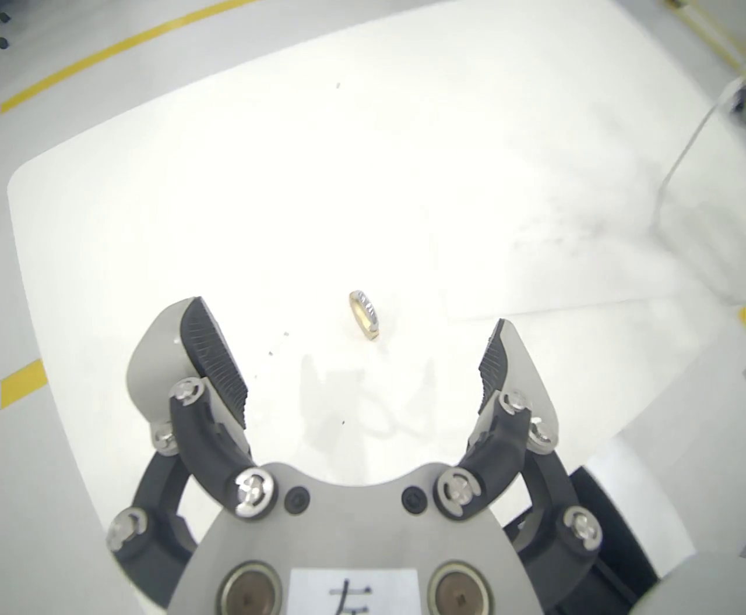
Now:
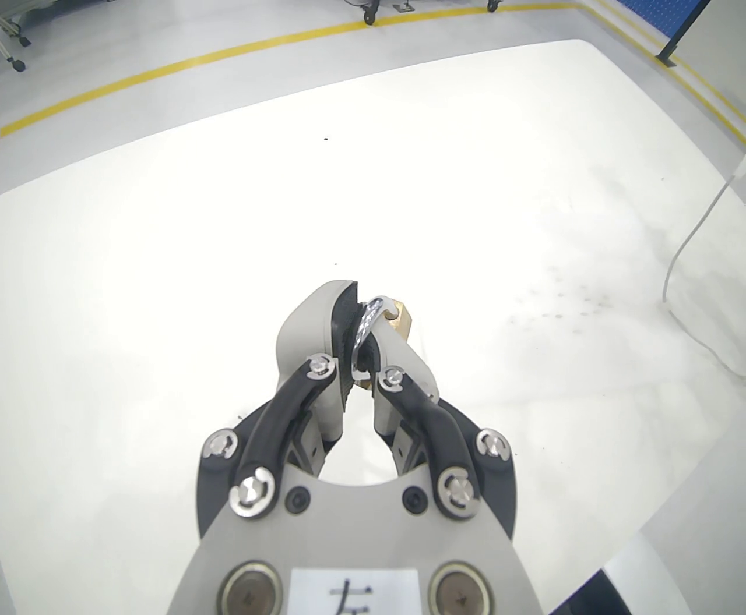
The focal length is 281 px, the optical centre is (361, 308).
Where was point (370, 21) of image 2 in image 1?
out of view
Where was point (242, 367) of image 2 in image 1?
[281, 295]
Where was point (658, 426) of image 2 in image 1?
[648, 335]
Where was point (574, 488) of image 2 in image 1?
[571, 386]
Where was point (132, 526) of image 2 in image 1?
hidden
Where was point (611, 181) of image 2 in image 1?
[606, 118]
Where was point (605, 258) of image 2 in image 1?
[600, 189]
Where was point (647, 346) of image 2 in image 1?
[638, 267]
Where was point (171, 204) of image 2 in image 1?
[199, 156]
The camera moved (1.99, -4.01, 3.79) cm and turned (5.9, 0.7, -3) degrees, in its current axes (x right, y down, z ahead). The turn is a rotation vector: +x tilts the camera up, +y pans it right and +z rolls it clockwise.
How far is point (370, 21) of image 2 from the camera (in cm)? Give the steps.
Same point in image 1: out of view, so can't triangulate
Depth by eye: about 157.9 cm
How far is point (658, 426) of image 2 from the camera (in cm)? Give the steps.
Same point in image 1: (648, 335)
Lens distortion: too large to triangulate
Depth by eye: about 25.2 cm
